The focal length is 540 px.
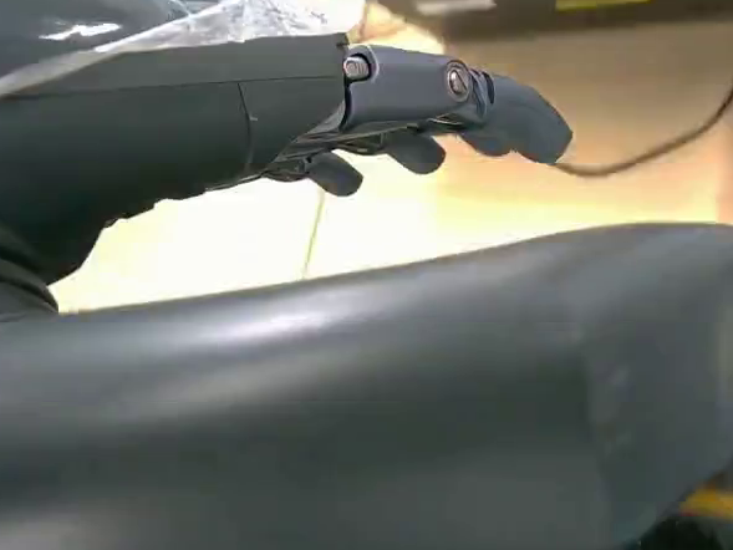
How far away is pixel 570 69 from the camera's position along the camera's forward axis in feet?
1.659

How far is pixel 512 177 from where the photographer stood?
497mm

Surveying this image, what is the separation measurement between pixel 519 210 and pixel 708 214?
0.155 meters

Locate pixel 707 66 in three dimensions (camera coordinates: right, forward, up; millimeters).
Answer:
(299, 442, 184)

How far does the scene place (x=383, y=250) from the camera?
21.23 inches

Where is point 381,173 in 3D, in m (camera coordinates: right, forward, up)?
(0.017, 0.574, 0.108)

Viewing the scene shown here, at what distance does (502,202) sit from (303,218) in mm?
227

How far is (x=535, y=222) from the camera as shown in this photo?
471 millimetres

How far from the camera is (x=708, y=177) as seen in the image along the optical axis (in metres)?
0.411

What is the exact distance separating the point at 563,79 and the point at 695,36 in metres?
0.119

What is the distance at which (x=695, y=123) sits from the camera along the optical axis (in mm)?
431

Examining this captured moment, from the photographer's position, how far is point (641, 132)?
45.1 cm

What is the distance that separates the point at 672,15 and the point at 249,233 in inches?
19.10

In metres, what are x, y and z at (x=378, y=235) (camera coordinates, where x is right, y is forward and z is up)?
(0.014, 0.548, 0.040)

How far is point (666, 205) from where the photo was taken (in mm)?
420

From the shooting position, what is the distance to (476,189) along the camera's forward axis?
1.679 feet

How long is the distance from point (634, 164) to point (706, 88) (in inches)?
3.54

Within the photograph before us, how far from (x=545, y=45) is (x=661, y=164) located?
182 mm
